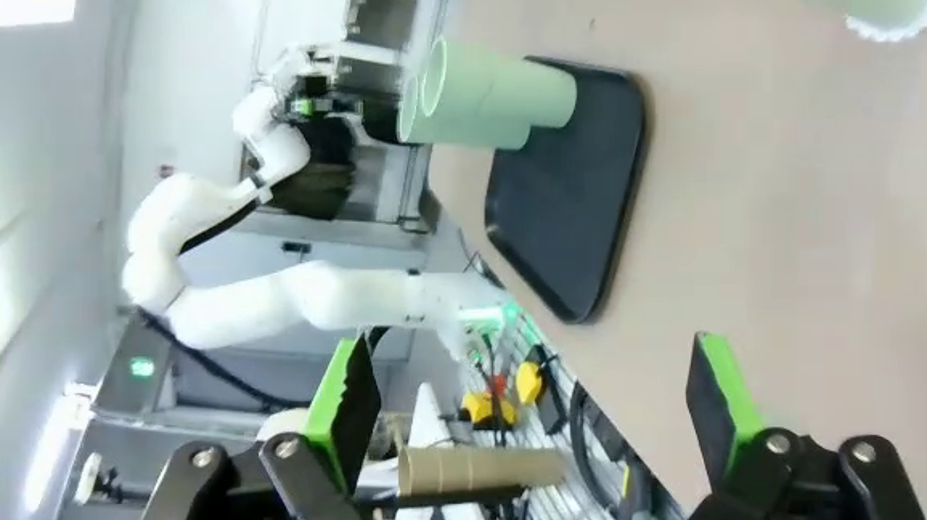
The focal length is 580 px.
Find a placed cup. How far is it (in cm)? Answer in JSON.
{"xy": [469, 81], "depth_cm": 58.2}
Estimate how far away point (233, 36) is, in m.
3.845
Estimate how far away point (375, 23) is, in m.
4.241
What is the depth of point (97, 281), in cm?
355.0
